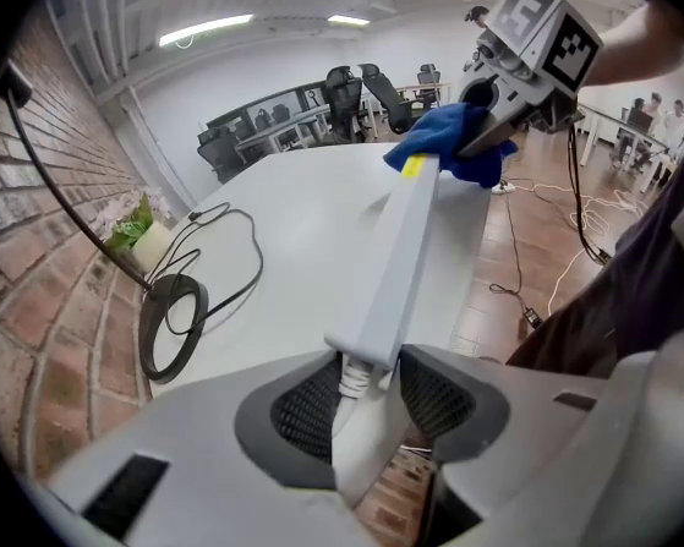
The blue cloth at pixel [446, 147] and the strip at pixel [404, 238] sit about 12.2 centimeters from each other.
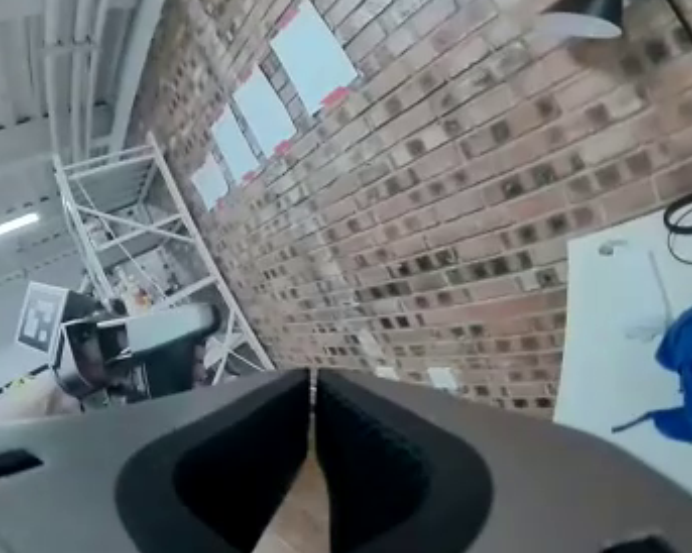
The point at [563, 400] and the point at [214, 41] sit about 140.8 centimeters from each other.
